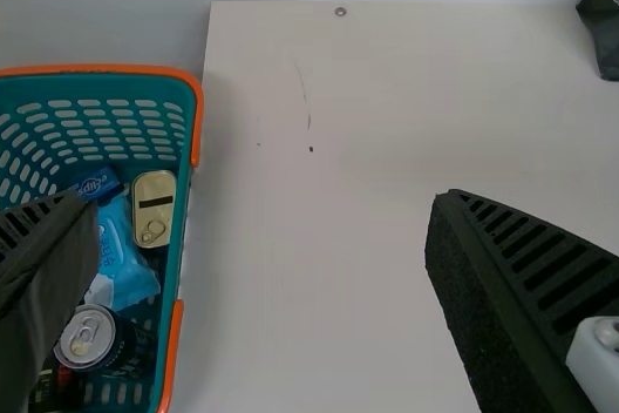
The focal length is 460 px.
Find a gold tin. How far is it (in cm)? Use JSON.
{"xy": [155, 209], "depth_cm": 56.3}
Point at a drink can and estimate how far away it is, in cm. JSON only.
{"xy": [87, 337], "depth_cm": 39.7}
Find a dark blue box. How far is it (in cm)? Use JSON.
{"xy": [99, 183], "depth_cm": 60.6}
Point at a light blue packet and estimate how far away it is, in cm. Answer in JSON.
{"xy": [121, 262], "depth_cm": 52.4}
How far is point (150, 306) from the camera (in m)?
0.539
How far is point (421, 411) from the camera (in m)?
0.388
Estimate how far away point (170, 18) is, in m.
0.626
